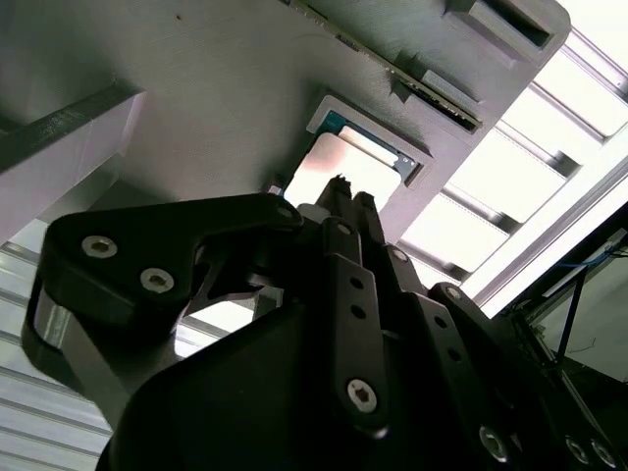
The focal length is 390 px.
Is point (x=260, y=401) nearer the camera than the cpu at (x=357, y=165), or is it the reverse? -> point (x=260, y=401)
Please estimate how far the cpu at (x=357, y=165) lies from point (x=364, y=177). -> roughly 0.7 centimeters
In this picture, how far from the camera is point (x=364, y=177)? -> roughly 17.4 centimeters
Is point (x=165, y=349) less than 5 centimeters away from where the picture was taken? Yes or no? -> no
